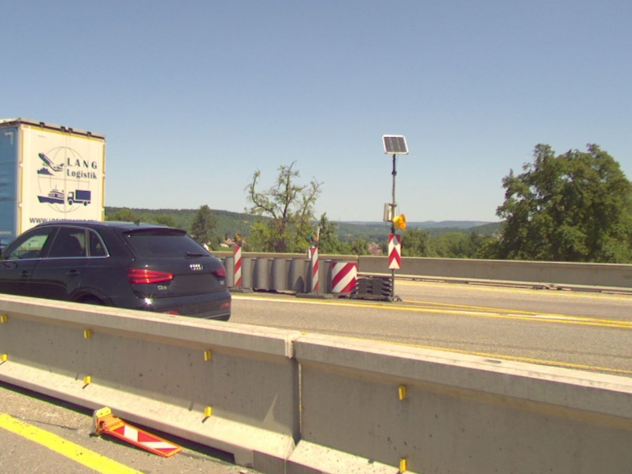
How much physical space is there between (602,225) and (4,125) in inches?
1908

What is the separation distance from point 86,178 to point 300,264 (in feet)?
18.0

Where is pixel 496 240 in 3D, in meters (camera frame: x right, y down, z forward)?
(17.15, 0.31, 57.87)

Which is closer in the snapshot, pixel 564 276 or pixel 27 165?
pixel 27 165

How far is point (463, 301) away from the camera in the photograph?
13574 millimetres

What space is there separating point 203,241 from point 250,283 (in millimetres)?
693

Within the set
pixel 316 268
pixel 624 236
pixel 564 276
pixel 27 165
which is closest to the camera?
pixel 27 165

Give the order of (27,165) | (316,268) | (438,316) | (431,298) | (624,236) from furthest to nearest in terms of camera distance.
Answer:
1. (624,236)
2. (431,298)
3. (316,268)
4. (27,165)
5. (438,316)

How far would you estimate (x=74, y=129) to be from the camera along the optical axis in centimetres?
1293

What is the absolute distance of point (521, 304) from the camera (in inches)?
524

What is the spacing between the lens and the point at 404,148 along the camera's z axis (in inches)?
518

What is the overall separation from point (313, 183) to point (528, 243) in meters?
20.3

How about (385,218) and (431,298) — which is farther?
(431,298)

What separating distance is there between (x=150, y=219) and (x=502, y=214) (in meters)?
59.3

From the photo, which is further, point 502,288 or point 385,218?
point 502,288

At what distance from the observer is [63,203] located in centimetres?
1264

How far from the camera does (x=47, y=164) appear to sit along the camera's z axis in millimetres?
12252

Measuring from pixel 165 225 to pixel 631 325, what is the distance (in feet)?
25.0

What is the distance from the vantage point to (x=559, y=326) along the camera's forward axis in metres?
9.58

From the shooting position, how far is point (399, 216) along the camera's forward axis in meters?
13.0

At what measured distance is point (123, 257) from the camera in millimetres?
6099

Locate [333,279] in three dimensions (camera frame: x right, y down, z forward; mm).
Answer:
(385, 941, 13546)

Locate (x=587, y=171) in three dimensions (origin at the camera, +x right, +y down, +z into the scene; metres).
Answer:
(22.40, -5.36, 50.66)
